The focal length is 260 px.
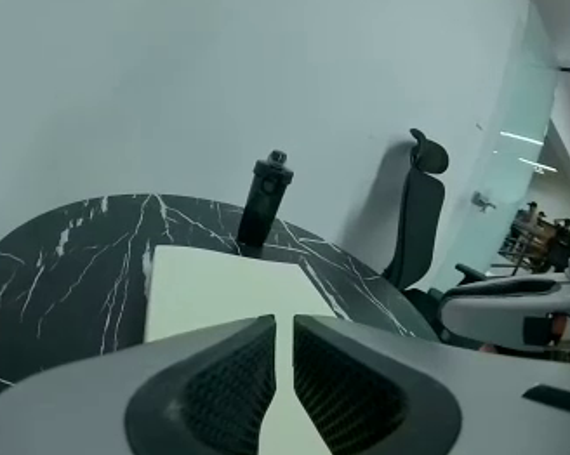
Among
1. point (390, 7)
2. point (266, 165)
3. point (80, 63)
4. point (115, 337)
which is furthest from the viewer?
point (390, 7)

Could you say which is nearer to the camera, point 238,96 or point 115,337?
point 115,337

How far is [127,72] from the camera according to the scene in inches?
26.46

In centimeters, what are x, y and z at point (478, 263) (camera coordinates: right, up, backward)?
(139.3, -29.2, -167.0)

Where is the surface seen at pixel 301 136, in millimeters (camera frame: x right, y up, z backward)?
(65, 352, -973)

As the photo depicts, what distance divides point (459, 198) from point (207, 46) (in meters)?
1.573

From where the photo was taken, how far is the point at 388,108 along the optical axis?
1045mm

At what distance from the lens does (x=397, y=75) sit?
0.990 m

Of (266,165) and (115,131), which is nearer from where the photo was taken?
(266,165)

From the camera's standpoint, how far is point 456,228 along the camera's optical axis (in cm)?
148.1

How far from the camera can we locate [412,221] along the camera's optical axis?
3.281ft

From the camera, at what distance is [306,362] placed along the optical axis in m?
0.101

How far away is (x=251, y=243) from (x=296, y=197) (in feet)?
1.652

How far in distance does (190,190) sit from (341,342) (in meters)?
0.922

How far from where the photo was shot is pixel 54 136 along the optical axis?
2.175ft

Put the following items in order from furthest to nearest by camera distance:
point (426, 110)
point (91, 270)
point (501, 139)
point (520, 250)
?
point (520, 250) > point (501, 139) > point (426, 110) > point (91, 270)

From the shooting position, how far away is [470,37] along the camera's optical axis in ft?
3.362

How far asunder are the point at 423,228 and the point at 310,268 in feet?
2.461

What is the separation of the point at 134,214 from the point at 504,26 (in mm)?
2177

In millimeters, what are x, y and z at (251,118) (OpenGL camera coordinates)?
(-122, 386, -879)

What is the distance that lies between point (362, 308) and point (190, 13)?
98.1cm

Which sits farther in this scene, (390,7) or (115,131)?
(390,7)

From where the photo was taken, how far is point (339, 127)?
1.009 metres
